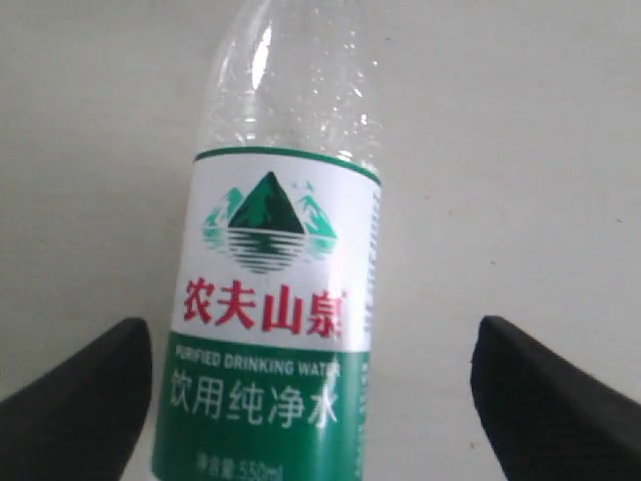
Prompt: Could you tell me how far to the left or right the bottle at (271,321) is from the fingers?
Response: 0.012m left.

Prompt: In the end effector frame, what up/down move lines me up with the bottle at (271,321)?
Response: 0.003m up.

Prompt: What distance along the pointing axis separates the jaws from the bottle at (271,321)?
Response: Approximately 0.009m.

